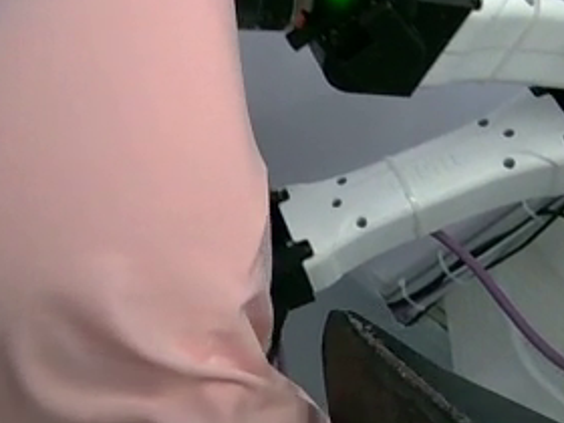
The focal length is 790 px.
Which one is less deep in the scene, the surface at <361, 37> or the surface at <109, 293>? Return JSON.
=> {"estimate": "surface at <109, 293>"}
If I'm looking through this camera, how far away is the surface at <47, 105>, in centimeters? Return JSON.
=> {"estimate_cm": 14.7}
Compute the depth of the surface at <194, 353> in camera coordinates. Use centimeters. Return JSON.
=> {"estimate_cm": 13.9}
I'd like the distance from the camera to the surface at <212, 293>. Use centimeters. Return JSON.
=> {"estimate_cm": 14.2}
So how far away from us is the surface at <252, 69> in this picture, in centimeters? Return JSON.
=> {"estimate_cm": 80.2}
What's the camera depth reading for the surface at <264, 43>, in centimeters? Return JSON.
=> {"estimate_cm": 78.5}
